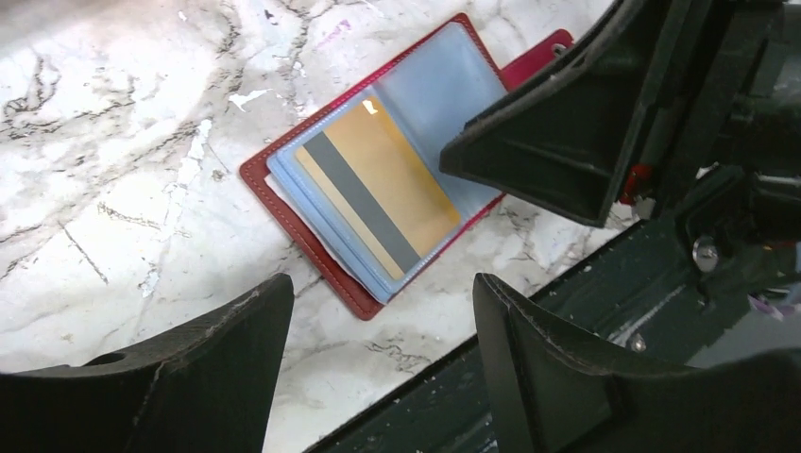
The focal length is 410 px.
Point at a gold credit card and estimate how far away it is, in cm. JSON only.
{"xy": [363, 164], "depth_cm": 21.6}
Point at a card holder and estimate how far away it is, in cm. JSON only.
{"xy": [384, 208], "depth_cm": 22.1}
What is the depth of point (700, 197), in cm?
33.2
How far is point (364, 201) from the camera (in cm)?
21.6
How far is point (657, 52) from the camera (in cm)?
13.0
